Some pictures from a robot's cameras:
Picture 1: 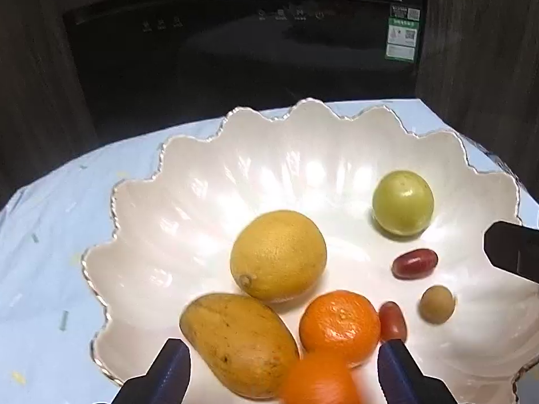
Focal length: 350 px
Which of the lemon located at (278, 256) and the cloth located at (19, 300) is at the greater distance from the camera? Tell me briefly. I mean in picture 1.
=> The cloth.
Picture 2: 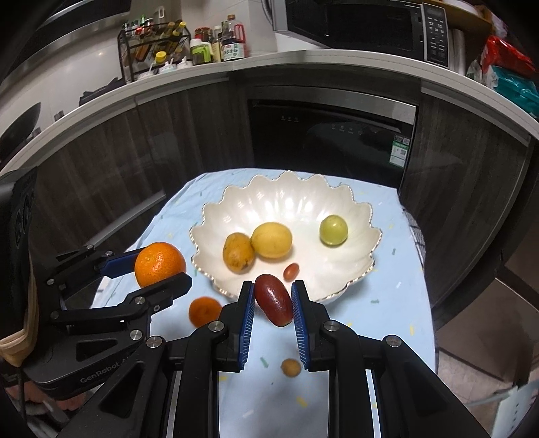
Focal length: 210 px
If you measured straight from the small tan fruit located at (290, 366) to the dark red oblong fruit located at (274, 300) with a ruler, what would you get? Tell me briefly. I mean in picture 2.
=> About 14.1 cm, straight-line.
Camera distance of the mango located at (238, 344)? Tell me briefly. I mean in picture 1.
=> It's about 16.9 cm away.
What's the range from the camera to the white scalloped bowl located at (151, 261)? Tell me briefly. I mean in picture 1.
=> Estimated at 21.6 cm.
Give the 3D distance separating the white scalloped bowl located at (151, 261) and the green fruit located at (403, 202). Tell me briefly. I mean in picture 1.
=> Best guess: 17.6 cm.
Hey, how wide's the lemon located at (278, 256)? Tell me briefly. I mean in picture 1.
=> About 5.5 cm, judging by the image.
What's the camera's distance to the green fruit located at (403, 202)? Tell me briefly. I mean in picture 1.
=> About 23.6 cm.
